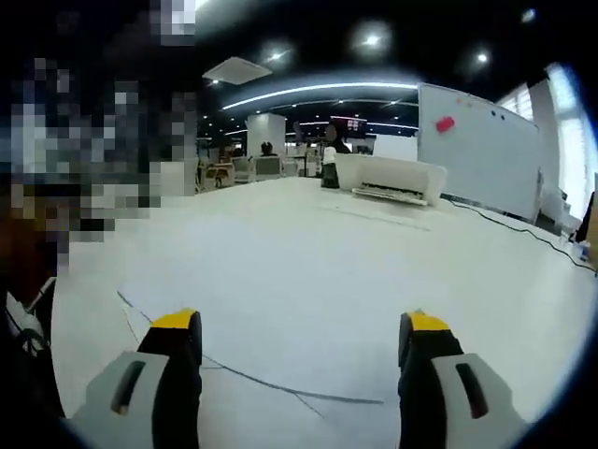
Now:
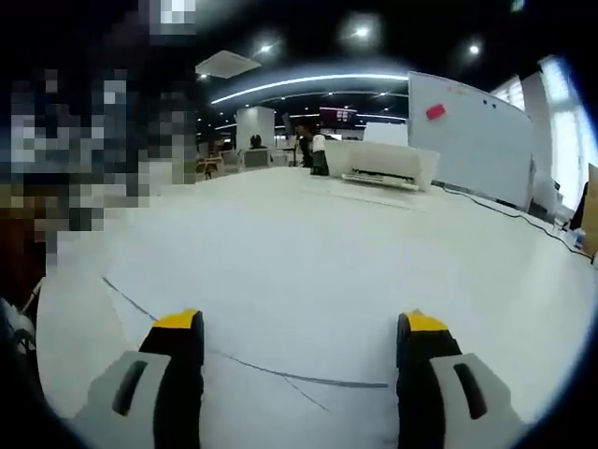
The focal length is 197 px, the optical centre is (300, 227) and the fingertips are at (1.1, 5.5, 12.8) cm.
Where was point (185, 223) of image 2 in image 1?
[194, 236]
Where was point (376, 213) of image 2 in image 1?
[383, 229]
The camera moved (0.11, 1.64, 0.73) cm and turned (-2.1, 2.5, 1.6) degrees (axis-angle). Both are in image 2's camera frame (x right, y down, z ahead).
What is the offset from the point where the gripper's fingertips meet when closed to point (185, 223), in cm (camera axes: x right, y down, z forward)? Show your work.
In image 1: (194, 236)
Lens distortion: too large to triangulate
Estimated depth ≈ 28.0 cm
Right of the camera ≈ -18.5 cm
Down from the camera ≈ -0.7 cm
Offset = (right, down, depth) - fingertips = (-18.5, -0.7, 28.0) - (1.1, 5.5, 12.8) = (-19.6, -6.2, 15.2) cm
Between the fingers? no
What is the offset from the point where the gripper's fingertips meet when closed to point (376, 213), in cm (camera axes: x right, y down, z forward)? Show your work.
In image 1: (383, 229)
Lens distortion: small
Without the rotation = (383, 229) rotated by (2.1, -2.5, -1.6) degrees = (373, 220)
Shift in y = 220 - 213 = 7 px, too small to triangulate
Estimated depth ≈ 33.8 cm
Right of the camera ≈ 13.7 cm
Down from the camera ≈ -2.5 cm
Offset = (right, down, depth) - fingertips = (13.7, -2.5, 33.8) - (1.1, 5.5, 12.8) = (12.6, -8.0, 21.0) cm
Between the fingers? no
